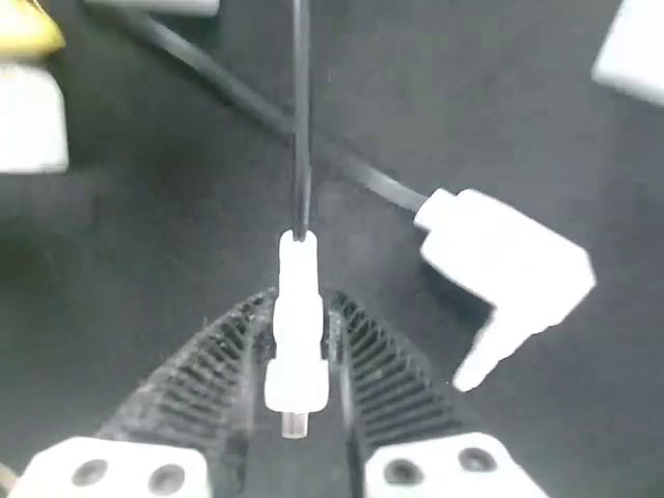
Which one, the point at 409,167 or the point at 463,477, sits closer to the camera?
the point at 463,477

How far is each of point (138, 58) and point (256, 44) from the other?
0.041 metres

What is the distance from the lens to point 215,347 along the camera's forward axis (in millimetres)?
104

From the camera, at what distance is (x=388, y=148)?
16.9cm

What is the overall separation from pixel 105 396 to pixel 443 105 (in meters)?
0.172

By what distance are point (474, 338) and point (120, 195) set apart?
144 mm

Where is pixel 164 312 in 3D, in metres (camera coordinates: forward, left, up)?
(0.183, 0.062, -0.027)

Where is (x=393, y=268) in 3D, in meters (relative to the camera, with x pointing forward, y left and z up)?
(0.178, -0.026, -0.010)

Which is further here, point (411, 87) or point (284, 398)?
point (411, 87)

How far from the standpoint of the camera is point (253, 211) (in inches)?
6.86

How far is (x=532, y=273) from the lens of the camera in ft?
0.487

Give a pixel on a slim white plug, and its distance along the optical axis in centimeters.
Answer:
(295,310), 12.1 centimeters

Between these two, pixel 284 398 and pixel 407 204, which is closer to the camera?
pixel 284 398

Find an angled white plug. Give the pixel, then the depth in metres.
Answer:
(508,275), 0.150 metres

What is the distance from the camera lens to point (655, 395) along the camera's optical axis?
18.8 centimetres

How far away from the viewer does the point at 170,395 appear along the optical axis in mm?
89

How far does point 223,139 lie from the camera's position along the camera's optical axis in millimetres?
169

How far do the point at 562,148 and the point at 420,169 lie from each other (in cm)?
5.1

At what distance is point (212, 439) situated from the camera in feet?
0.265
